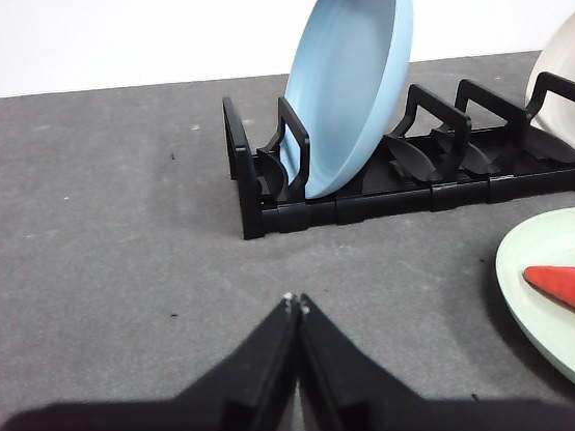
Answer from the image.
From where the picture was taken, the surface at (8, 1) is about 63.3cm away.
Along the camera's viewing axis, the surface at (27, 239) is 37.5cm out.
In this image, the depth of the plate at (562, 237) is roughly 33.4cm.
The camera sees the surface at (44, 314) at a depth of 30.4cm.
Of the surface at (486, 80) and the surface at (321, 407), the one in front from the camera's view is the surface at (321, 407).
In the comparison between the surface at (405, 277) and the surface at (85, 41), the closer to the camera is the surface at (405, 277).
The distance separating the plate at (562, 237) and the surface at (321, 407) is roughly 31.1cm.
